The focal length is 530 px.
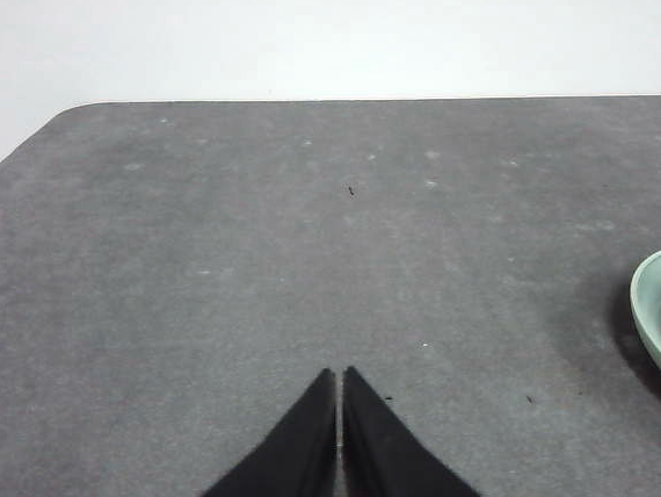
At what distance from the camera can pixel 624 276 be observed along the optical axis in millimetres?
362

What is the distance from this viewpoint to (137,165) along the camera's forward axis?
0.53 m

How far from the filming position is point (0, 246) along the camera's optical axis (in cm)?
39.7

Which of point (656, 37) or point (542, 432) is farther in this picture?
point (656, 37)

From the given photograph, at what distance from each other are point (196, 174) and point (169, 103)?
233 millimetres

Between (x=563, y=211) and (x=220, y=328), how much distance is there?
0.30 meters

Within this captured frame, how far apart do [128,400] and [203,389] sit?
3.7 centimetres

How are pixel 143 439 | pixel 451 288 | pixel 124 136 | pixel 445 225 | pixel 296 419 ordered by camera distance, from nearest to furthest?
1. pixel 296 419
2. pixel 143 439
3. pixel 451 288
4. pixel 445 225
5. pixel 124 136

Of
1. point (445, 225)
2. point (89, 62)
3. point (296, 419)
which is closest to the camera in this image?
point (296, 419)

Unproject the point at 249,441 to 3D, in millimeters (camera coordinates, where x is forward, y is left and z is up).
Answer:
(249, 38, -91)

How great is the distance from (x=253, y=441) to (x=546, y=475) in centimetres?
13.4

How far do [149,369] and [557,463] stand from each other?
0.21 metres

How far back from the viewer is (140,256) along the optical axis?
0.39 metres

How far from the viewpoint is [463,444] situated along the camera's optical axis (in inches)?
9.72

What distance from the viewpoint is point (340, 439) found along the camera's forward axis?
242mm

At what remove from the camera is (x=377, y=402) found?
102 mm

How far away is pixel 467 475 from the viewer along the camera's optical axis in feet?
0.76

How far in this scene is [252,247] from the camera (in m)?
0.40

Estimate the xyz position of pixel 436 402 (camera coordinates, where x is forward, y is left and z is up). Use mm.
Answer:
(268, -54, -79)

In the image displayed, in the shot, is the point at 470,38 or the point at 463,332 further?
the point at 470,38

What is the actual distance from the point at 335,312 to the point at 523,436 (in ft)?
0.42

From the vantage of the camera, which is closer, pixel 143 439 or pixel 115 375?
pixel 143 439

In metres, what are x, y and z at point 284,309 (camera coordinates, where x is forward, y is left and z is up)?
(0.334, 0.029, -0.039)
